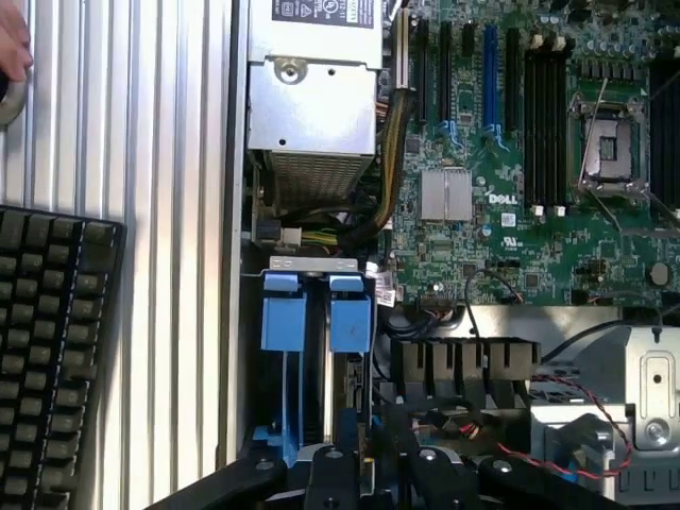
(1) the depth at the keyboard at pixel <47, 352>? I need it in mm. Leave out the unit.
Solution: 306
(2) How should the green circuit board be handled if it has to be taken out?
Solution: Disconnect the power, ground yourself against static, and hold the board by its edges.
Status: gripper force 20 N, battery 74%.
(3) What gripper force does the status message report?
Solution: The reported gripper force is 20 N.
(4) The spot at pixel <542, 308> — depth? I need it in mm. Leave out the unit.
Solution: 377
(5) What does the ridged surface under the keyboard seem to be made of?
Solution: It seems to be made of metal.
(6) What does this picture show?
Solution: An opened computer with its circuit board and internal parts exposed lies beside a dark keyboard on a ridged, pale surface, with part of a hand at the left edge and dark gripper parts at the bottom.
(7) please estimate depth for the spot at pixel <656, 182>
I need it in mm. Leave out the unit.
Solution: 376
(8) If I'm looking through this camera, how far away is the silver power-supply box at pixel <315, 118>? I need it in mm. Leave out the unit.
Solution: 202
